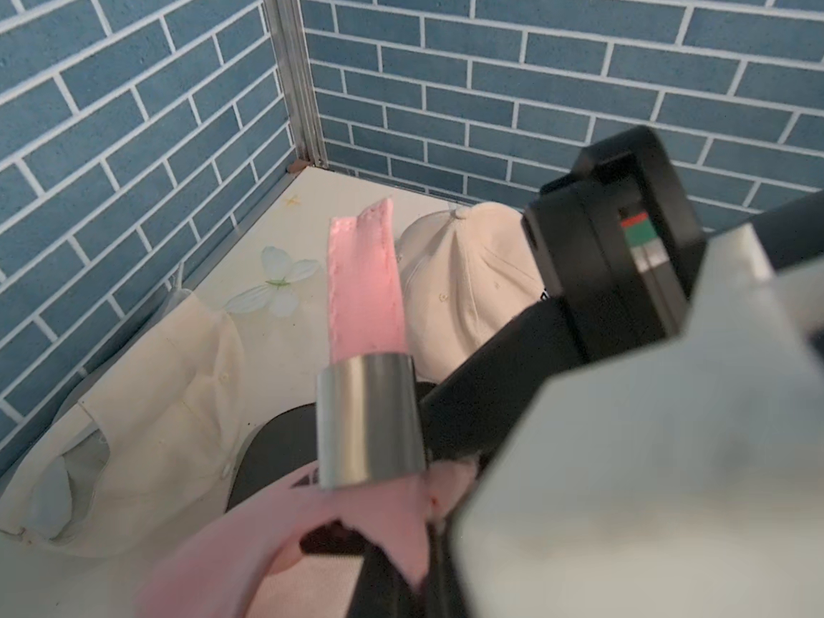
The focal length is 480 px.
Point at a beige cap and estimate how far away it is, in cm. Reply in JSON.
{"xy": [134, 452], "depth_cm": 34.5}
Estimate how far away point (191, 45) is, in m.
0.533
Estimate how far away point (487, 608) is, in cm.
6.0
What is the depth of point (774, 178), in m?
0.540
